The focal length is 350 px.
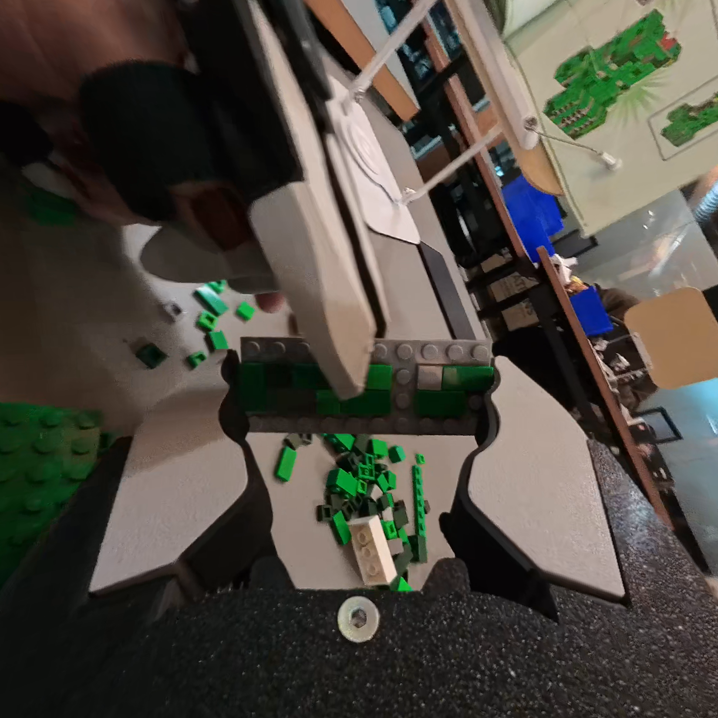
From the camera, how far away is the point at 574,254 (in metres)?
2.35

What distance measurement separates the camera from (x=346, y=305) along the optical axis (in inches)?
3.57

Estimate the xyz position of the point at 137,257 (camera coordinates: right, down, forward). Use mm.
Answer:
(-97, -44, 158)

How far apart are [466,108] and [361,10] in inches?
65.09

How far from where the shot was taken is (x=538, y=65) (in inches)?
13.07

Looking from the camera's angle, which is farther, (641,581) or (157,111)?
(157,111)

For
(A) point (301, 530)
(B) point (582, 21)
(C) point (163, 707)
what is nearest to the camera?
(C) point (163, 707)

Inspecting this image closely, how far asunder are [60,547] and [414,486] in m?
0.23

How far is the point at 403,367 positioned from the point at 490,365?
2.8cm

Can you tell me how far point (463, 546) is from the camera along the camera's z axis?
0.07m

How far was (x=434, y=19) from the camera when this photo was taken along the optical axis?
2.11 metres

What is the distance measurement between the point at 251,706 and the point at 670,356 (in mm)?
1726

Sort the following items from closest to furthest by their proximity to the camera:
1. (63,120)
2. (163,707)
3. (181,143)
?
(163,707) → (181,143) → (63,120)

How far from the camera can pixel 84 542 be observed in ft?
0.20

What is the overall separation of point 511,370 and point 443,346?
23 millimetres

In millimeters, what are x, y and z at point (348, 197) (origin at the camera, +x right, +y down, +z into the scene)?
(-3, -57, 129)

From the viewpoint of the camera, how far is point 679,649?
0.05 metres

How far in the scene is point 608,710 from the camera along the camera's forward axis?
3.9 centimetres

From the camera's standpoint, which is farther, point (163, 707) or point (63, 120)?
point (63, 120)

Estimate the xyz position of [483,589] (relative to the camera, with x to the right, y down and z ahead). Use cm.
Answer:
(2.6, 4.8, 6.9)

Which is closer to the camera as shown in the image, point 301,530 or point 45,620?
point 45,620

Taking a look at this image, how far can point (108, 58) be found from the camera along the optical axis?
0.09m

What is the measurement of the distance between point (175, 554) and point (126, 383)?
9.6 centimetres
